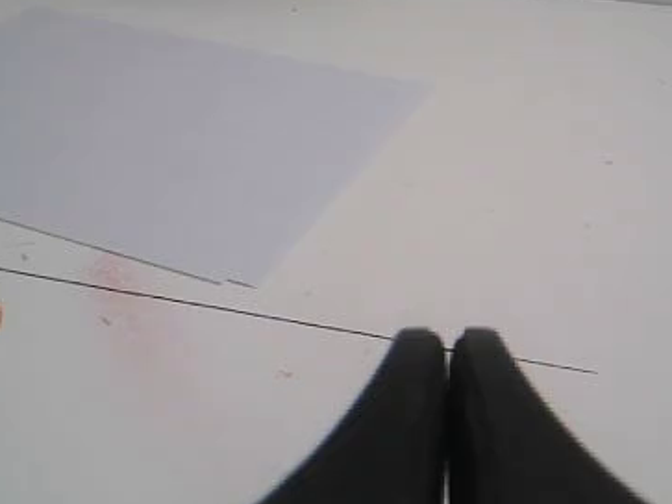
(1) Tell me whether the paper near (169, 151) is left or right of the end effector.
Solution: For the paper near (169, 151), it's left.
